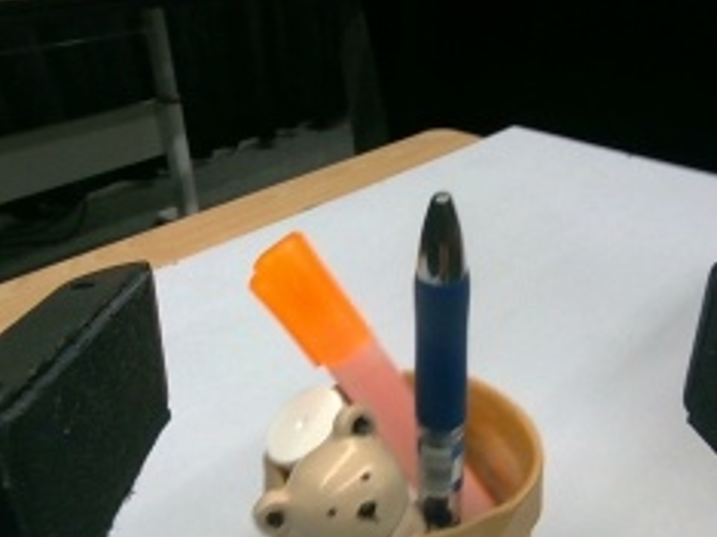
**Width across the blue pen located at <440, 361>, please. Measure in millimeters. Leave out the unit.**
10

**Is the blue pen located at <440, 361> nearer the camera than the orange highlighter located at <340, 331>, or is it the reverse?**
blue pen

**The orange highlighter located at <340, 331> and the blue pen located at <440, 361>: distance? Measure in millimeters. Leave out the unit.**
50

